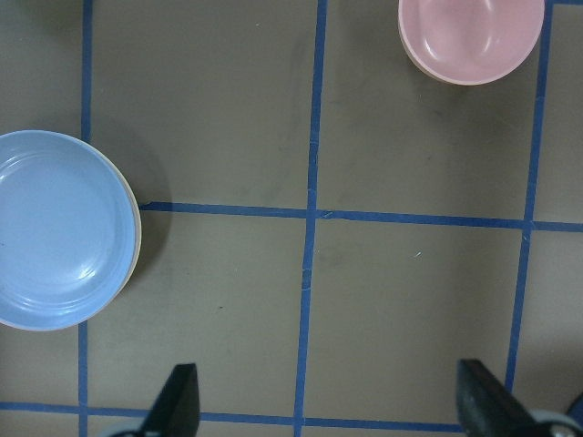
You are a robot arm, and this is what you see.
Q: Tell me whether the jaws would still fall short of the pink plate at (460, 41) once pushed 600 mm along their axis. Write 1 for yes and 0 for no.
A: 0
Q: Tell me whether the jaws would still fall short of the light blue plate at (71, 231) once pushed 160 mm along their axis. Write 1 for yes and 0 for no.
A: 1
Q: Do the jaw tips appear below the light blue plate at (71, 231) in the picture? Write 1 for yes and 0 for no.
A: 1
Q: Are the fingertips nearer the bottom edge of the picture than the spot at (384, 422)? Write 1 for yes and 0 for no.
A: 0
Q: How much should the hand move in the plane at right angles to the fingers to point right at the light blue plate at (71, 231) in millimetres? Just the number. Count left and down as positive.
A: 253, -16
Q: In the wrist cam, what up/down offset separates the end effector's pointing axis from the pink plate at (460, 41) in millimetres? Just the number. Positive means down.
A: -217
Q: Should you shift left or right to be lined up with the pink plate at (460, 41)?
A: right
